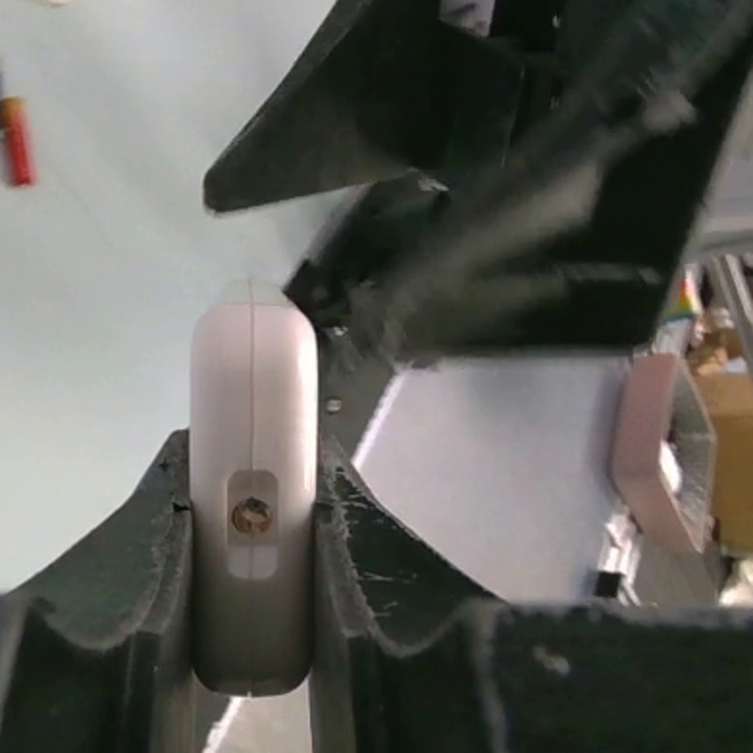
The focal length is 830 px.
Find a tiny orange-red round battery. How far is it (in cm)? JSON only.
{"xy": [16, 143], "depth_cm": 40.1}
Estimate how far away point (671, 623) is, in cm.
3.4
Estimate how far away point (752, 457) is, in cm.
306.1
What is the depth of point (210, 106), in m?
0.512
